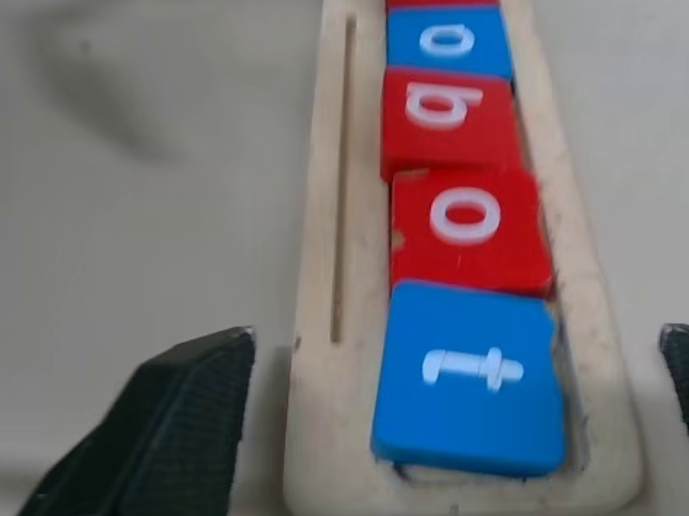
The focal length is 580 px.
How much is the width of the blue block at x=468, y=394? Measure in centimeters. 2.9 centimeters
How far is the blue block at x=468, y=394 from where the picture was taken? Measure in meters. 0.091 meters
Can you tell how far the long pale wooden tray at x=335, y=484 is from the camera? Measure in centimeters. 9.5 centimeters
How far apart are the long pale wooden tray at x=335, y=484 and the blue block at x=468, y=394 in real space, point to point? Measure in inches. 1.1 inches
